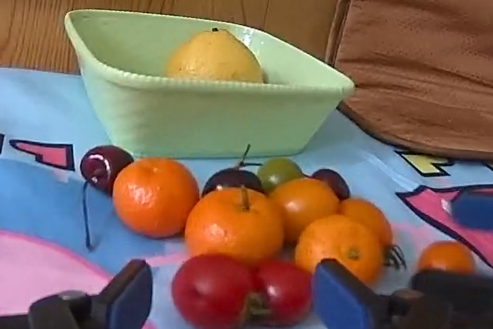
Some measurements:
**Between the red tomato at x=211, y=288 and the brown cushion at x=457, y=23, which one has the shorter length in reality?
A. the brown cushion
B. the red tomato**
B

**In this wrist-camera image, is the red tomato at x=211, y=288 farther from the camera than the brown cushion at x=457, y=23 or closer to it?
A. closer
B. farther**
A

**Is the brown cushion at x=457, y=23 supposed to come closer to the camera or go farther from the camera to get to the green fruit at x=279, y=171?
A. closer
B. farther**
A

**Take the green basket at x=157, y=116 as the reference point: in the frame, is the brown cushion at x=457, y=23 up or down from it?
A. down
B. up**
B

